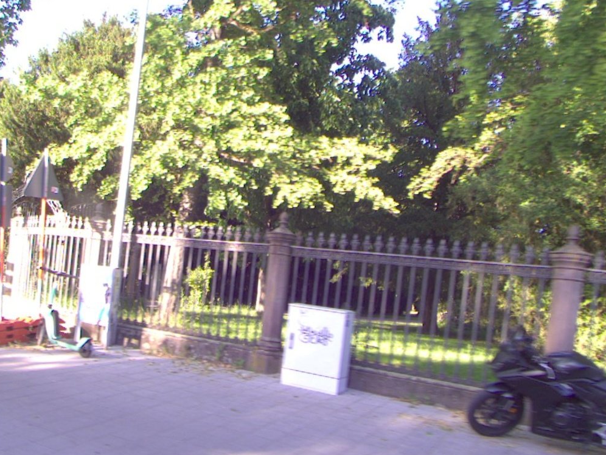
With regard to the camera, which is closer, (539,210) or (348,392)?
(348,392)

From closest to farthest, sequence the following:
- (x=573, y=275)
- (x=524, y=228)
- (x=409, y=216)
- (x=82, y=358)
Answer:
(x=573, y=275), (x=82, y=358), (x=524, y=228), (x=409, y=216)

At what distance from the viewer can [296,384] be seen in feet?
25.3

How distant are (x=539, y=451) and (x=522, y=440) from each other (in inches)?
13.4

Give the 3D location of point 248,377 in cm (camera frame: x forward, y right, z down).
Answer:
(800, -74, 196)

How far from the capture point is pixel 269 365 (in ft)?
27.3

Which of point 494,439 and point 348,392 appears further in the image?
point 348,392

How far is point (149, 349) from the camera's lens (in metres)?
9.36

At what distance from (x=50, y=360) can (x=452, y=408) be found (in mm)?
5360

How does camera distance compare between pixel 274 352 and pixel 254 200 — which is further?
pixel 254 200

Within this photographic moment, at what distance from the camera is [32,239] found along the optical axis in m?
11.5

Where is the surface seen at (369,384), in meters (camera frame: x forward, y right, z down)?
(7.85, 0.86, 1.97)

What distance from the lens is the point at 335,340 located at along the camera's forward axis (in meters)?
7.56

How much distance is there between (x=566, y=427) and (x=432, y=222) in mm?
23837

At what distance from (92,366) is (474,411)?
16.1 ft

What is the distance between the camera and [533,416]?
19.6 ft

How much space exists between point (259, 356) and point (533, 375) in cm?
380

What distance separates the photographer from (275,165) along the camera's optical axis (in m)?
11.6

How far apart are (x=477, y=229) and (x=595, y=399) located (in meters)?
21.5

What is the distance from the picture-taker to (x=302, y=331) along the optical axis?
7742mm

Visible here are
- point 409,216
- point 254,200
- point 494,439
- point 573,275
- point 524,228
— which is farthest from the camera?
point 409,216

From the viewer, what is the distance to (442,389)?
24.4 feet

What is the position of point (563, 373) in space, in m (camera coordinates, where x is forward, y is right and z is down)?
(5.78, 2.39, 1.31)
